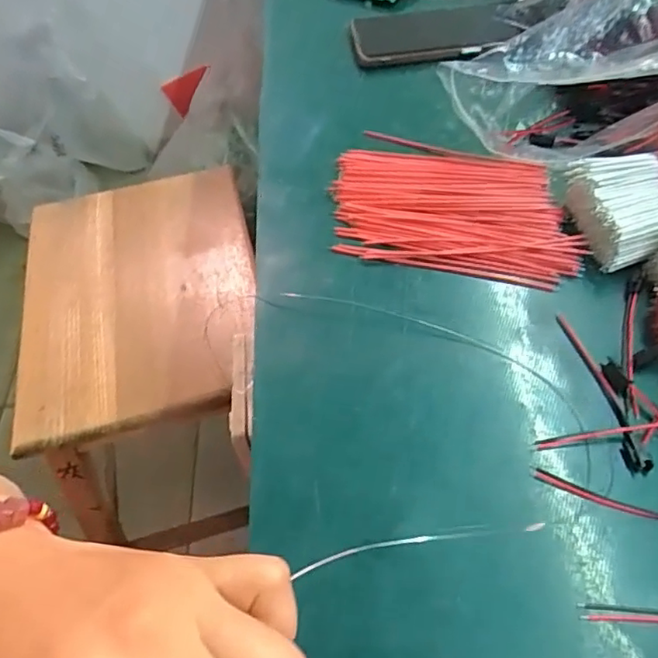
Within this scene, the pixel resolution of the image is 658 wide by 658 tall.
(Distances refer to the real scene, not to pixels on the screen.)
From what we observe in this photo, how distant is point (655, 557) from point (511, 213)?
0.222 m

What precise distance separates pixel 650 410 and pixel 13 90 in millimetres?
1513

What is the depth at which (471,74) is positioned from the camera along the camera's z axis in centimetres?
41.9

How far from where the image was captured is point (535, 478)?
298mm

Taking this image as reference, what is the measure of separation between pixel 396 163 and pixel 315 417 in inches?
8.25

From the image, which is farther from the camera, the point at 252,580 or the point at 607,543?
the point at 607,543

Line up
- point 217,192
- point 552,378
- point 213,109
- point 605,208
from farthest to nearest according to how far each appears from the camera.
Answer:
point 213,109
point 217,192
point 605,208
point 552,378

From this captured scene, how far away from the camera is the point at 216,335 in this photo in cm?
64.5

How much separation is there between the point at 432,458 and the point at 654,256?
0.619 feet

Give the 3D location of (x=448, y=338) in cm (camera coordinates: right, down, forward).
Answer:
(7.0, 0.6, 34.9)

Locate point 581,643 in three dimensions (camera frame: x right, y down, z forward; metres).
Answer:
(0.107, 0.134, 0.254)

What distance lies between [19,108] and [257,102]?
24.32 inches

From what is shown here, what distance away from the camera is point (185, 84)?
135.7cm

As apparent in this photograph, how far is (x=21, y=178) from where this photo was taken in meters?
1.319

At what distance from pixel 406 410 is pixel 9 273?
1.344 meters

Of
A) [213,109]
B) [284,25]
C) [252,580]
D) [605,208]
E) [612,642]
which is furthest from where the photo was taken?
[213,109]

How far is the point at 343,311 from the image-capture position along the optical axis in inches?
14.02

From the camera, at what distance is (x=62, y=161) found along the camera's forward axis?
133.9 cm

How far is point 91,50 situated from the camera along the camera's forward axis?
4.400ft

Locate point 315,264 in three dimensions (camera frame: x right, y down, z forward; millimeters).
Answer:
(-9, -42, 383)

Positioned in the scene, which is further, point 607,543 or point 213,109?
point 213,109

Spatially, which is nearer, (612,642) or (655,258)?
(612,642)

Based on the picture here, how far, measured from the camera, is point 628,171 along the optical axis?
0.374 meters
